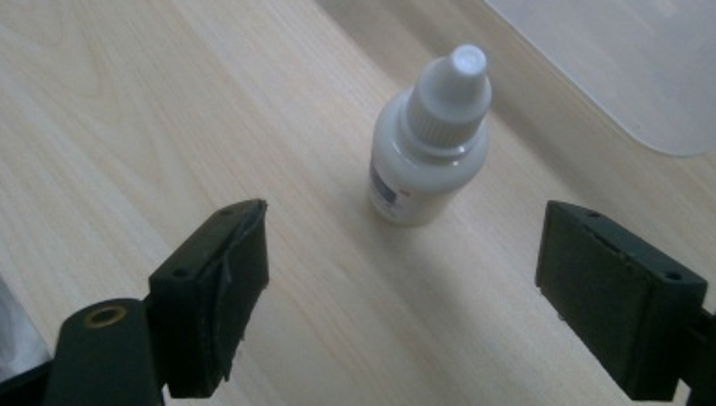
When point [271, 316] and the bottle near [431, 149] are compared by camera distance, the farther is point [271, 316].
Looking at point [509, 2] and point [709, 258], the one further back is point [509, 2].
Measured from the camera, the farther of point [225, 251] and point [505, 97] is point [505, 97].
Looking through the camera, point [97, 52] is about 16.8 cm away.
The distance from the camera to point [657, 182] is 15.8 cm.
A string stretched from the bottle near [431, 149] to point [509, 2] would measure 12.2 cm.
